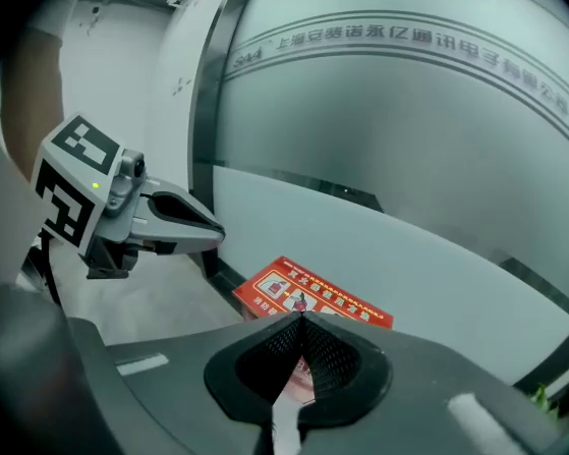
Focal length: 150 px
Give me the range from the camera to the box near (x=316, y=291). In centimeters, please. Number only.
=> 36.2
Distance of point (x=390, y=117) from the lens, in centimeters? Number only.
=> 28.6
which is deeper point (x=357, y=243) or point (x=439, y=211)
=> point (x=357, y=243)
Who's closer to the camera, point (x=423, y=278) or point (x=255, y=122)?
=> point (x=423, y=278)
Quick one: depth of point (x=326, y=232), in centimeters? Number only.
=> 48.2
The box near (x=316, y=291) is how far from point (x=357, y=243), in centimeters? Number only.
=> 19.2
